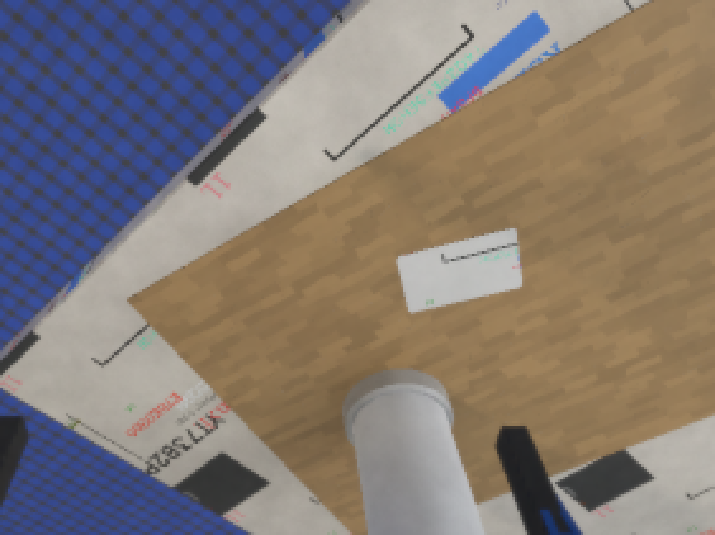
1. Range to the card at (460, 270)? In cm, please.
47.0 centimetres
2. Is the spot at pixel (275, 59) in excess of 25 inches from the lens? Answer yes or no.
Yes
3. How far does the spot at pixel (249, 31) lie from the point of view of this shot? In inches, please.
46.1 inches
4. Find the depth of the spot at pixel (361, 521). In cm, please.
63.0 centimetres
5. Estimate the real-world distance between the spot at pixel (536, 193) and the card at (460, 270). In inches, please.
3.0 inches
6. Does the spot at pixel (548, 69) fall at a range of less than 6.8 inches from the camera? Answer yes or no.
No
